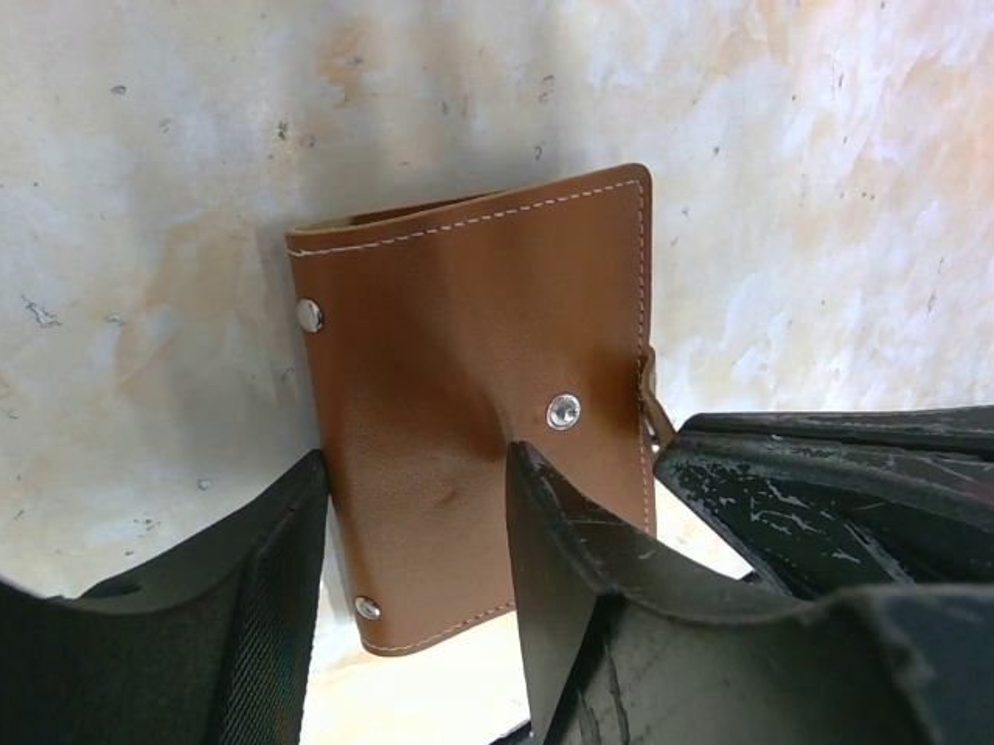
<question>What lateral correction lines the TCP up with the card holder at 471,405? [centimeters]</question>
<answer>It's 1.2 cm right.</answer>
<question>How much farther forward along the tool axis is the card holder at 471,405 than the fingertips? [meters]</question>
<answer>0.007 m or so.</answer>
